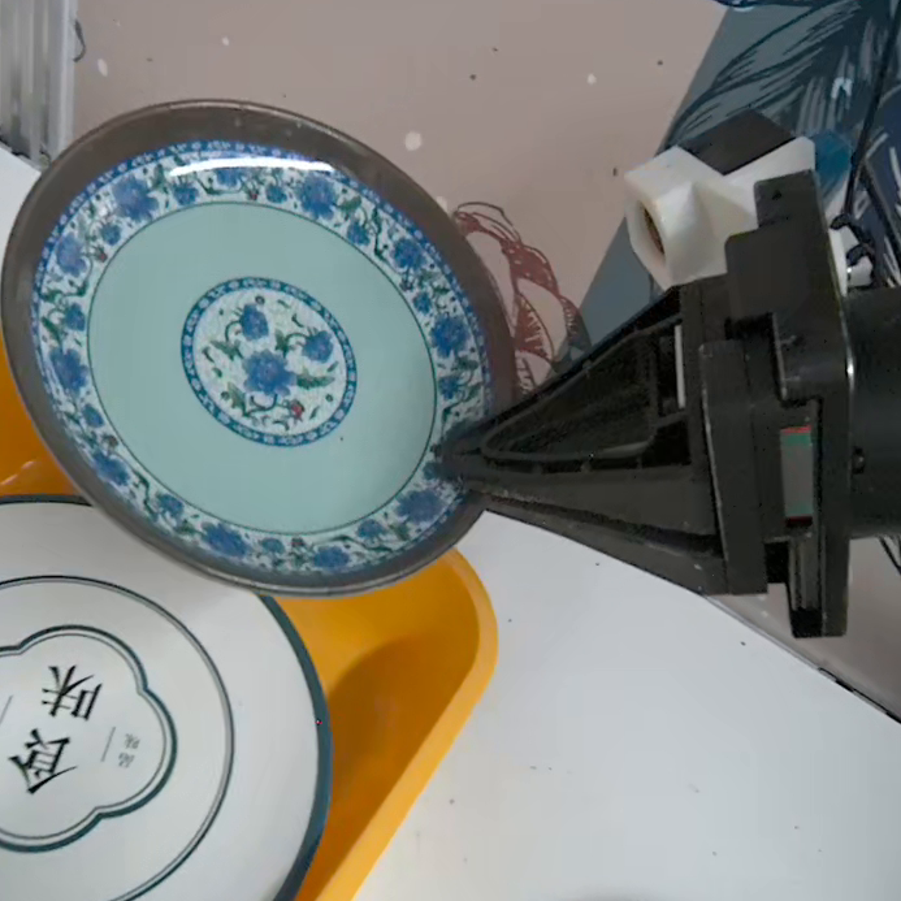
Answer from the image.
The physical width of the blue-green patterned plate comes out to 138 millimeters.
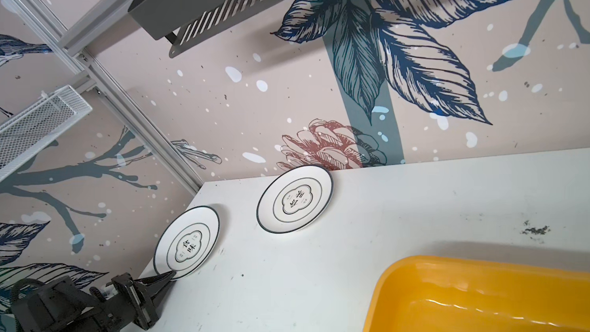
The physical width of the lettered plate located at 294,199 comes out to 183 millimeters.
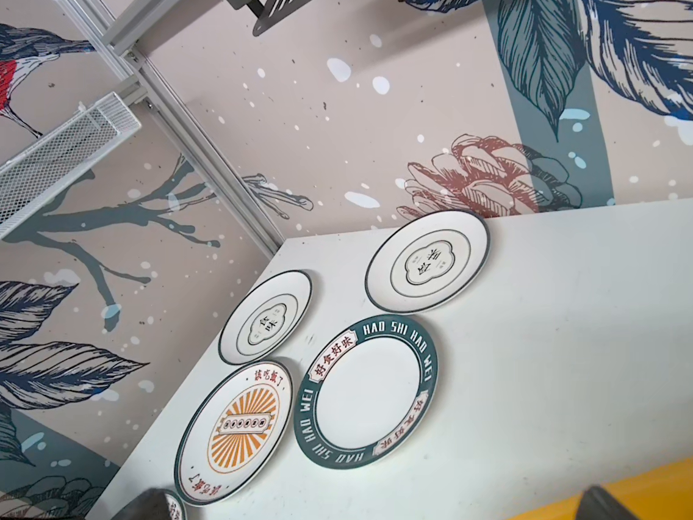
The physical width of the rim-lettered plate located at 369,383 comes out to 181 millimeters.
